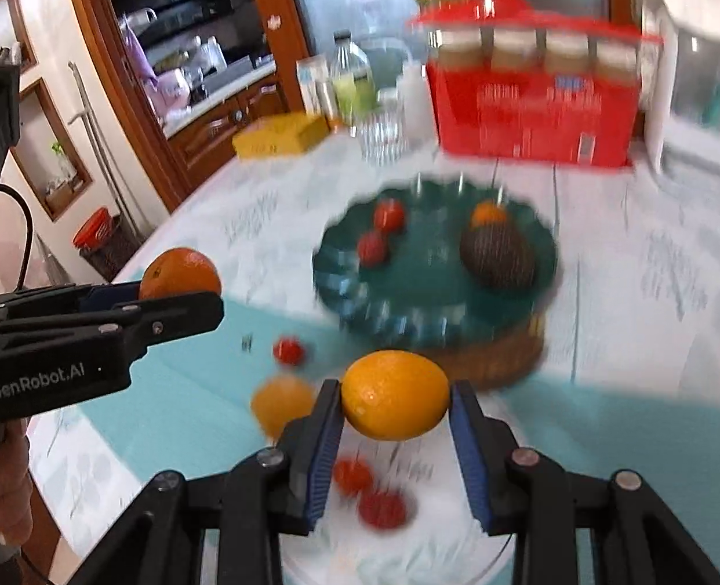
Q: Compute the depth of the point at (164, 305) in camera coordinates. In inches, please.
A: 5.1in
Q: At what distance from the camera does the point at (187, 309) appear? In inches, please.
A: 5.5in
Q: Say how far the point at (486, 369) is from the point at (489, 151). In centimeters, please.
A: 34.7cm
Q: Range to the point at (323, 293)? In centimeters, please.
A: 32.7cm
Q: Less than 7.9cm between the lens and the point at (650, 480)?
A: no
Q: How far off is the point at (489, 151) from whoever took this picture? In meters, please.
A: 0.448m
